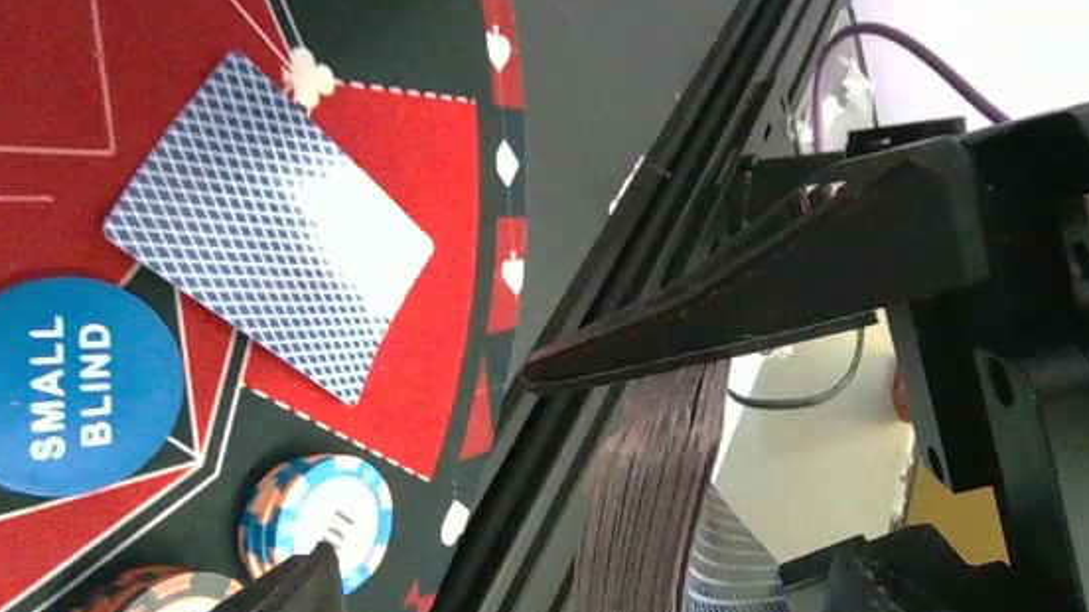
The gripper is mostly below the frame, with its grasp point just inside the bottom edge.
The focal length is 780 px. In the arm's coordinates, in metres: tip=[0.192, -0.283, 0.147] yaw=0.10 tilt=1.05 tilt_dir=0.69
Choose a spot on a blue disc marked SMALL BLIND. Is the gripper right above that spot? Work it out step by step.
Blue disc marked SMALL BLIND: at (64, 385)
Going straight down, the gripper lands at: (585, 598)
Error right in the picture ~ -0.009 m
Error up in the picture ~ 0.025 m
Picture right, in the arm's axes = (cos(yaw), sin(yaw)) = (cos(0.10), sin(0.10)) = (0.995, 0.100)
Picture up, in the arm's axes = (-sin(yaw), cos(yaw)) = (-0.100, 0.995)
Move = error right * picture right + error up * picture up = -0.009 * (0.995, 0.100) + 0.025 * (-0.100, 0.995) = (-0.011, 0.024) m
Target = tip + move = (0.192, -0.283) + (-0.011, 0.024) = (0.181, -0.259) m
Distance to move = sqrt((-0.011)**2 + 0.024**2) = 0.026 m
Lined up (within 0.02 m)? 0.026 >= 0.02, so no
